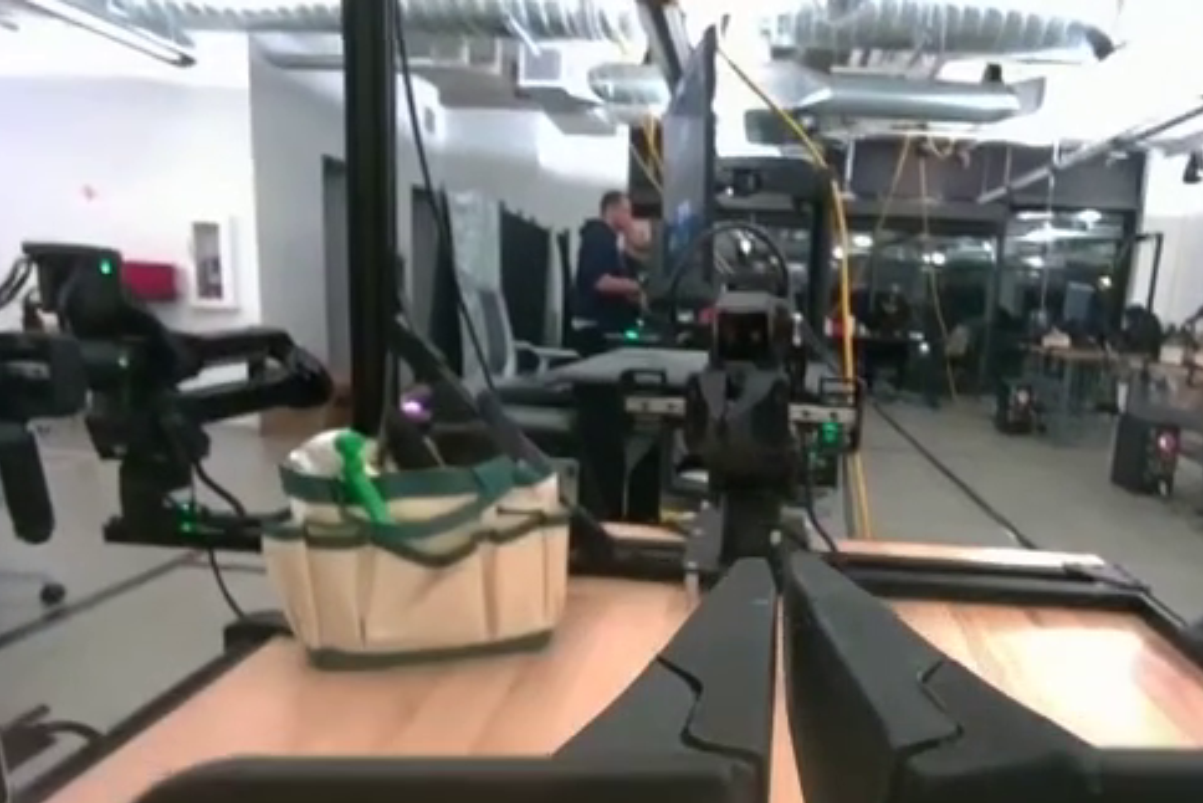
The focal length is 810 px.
> If you measured the bag seen at (x=423, y=585) with a tape, what would you get along its longest side?
A) 20 centimetres
B) 28 centimetres
A
